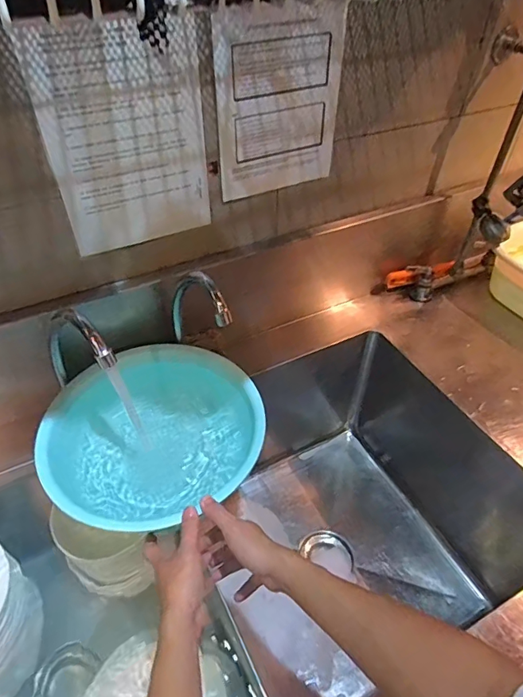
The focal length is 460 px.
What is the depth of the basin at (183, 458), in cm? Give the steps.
Edges: (35, 438), (265, 438)
Actual size ~ 35.6 cm
Size in pixels = 265 - 35 = 230 px
Distance = focal length * actual size / size in pixels = 460 * 35.6 / 230 = 71.2 cm
